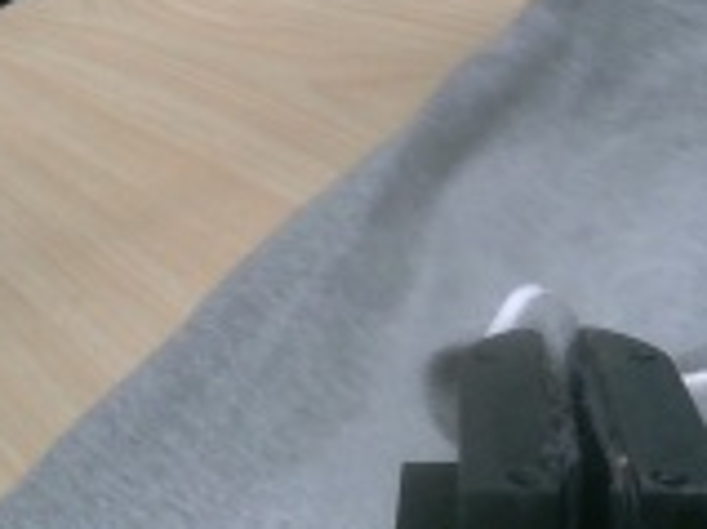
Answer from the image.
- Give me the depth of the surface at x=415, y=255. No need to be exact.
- 27 cm.
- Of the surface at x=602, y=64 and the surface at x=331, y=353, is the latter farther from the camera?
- No.
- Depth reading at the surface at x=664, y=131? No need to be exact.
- 27 cm.
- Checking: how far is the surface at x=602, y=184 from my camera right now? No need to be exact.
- 27 cm.
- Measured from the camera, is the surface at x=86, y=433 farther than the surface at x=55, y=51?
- No.
